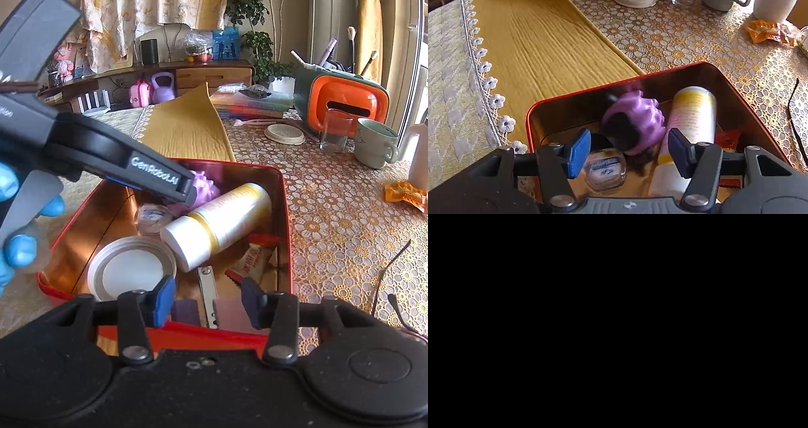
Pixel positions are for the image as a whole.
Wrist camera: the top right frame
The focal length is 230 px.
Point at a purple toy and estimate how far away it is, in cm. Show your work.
Position in the image: (638, 119)
Opposite edges: (615, 101), (654, 145)
Span in the image = sqrt((654 - 615)**2 + (145 - 101)**2) = 59 px
True span ~ 4.7 cm
Distance from the camera = focal length * true span / span in the image = 230 * 4.7 / 59 = 18.3 cm
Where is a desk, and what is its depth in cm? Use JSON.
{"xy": [693, 33], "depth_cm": 36.3}
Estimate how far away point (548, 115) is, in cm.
17.8
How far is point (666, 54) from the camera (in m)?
0.321
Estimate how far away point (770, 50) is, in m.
0.358
